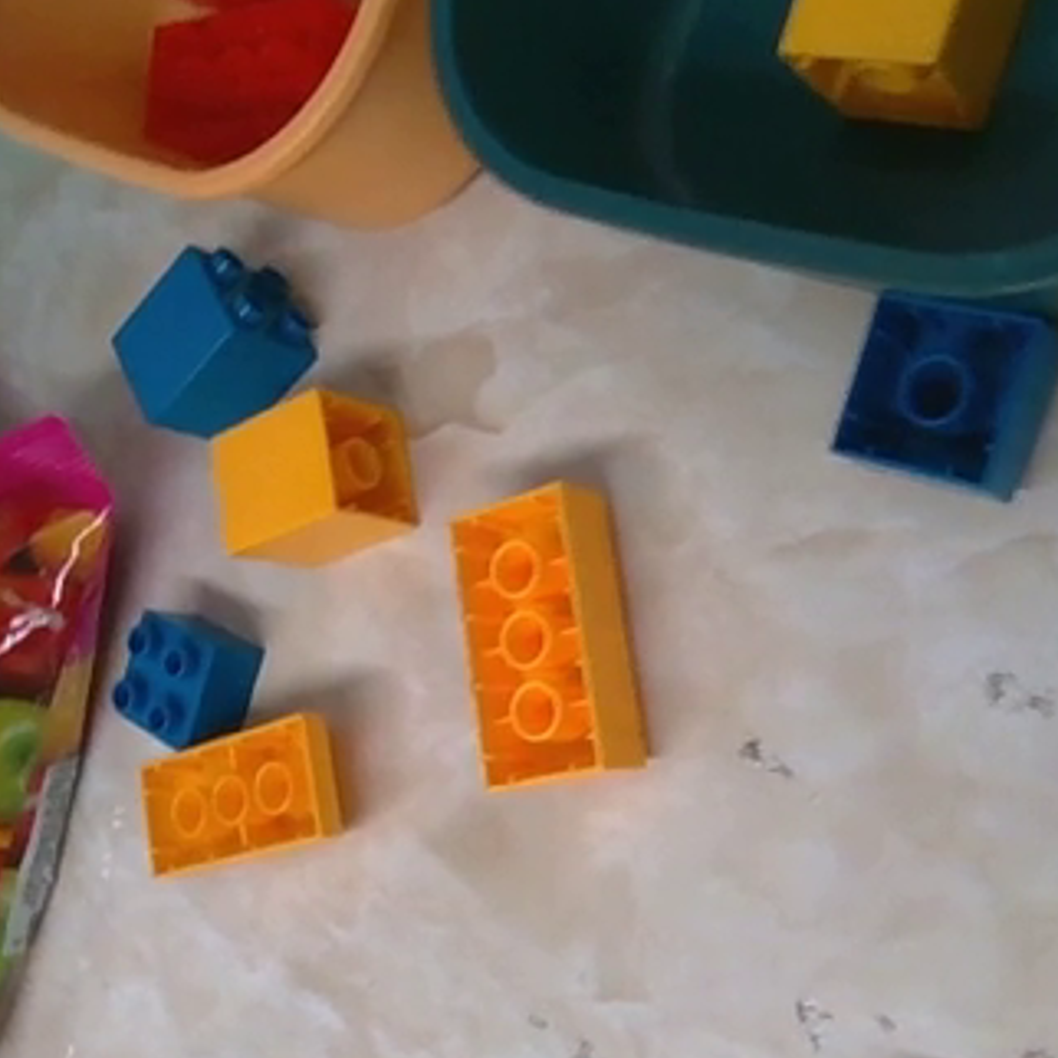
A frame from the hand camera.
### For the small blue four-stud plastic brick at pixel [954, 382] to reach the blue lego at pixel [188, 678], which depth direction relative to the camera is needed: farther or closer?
Farther

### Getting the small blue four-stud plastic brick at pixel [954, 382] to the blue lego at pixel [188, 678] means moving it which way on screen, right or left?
Left

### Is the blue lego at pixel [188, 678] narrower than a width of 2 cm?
No

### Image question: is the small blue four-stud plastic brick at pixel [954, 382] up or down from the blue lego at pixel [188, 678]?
Up

